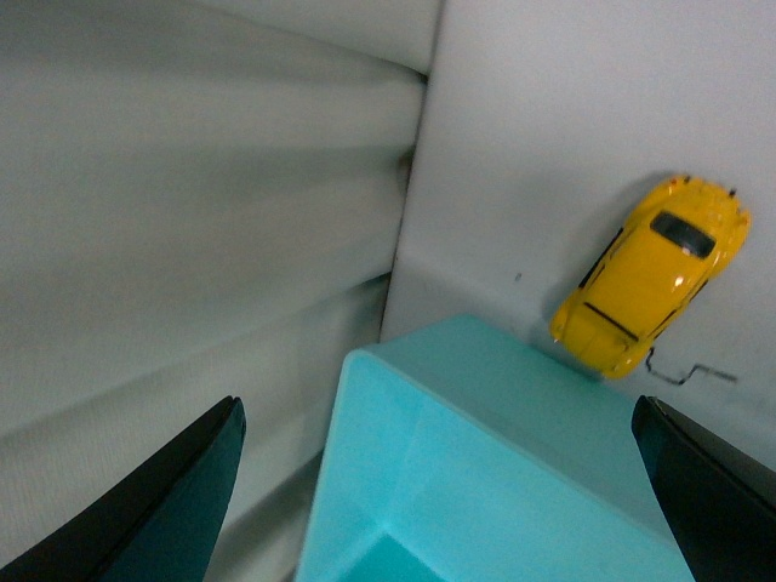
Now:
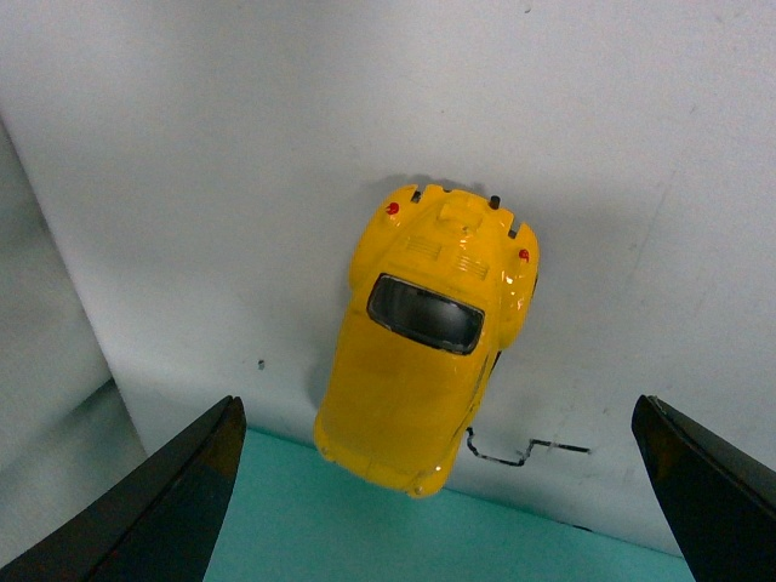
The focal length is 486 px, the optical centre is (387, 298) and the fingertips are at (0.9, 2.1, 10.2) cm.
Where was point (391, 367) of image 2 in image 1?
[653, 256]
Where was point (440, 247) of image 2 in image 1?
[699, 204]
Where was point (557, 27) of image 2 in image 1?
out of view
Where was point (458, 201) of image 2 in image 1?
[713, 187]
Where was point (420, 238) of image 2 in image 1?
[688, 198]
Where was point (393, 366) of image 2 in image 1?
[655, 256]
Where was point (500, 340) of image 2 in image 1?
[713, 269]
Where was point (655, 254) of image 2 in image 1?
out of view
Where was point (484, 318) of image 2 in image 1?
[715, 245]
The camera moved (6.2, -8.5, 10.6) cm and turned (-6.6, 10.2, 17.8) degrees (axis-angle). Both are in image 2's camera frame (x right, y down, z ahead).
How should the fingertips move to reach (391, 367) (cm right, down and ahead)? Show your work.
Same point in image 1: (653, 256)
Lens distortion: small
Without the rotation = (653, 256) rotated by (6.6, -10.2, -17.8) degrees = (524, 141)
Disparity in y = 141 − 367 = -226 px
Pixels from centre = 141 − 298 = -157 px
Depth = (focal length × move down − pixels from centre × move ahead) ÷ disparity = (486 × (-8.5) − (-157) × 10.6) ÷ (-226) = (-4131 − (-1664.2)) ÷ (-226) = -2466.8 ÷ (-226) = 10.9 cm
Right of the camera = (x − centre x) × depth ÷ focal length = (391 − 387) × 10.9 ÷ 486 = 0.1 cm
Down from the camera = (y − centre y) × depth ÷ focal length = (367 − 298) × 10.9 ÷ 486 = 1.5 cm
Offset = (right, down, depth) − fingertips = (0.1, 1.5, 10.9) − (0.9, 2.1, 10.2) = (-0.8, -0.6, 0.7) cm
Between the fingers? maybe
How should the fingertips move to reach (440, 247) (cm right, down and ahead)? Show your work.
Same point in image 1: (699, 204)
Lens distortion: small
Without the rotation = (699, 204) rotated by (6.6, -10.2, -17.8) degrees = (550, 81)
Disparity in y = 81 − 247 = -166 px
Pixels from centre = 81 − 298 = -217 px
Depth = (focal length × move down − pixels from centre × move ahead) ÷ disparity = (486 × (-8.5) − (-217) × 10.6) ÷ (-166) = (-4131 − (-2300.2)) ÷ (-166) = -1830.8 ÷ (-166) = 11.0 cm
Right of the camera = (x − centre x) × depth ÷ focal length = (440 − 387) × 11.0 ÷ 486 = 1.2 cm
Down from the camera = (y − centre y) × depth ÷ focal length = (247 − 298) × 11.0 ÷ 486 = -1.2 cm
Offset = (right, down, depth) − fingertips = (1.2, -1.2, 11.0) − (0.9, 2.1, 10.2) = (0.3, -3.3, 0.8) cm
Between the fingers? no
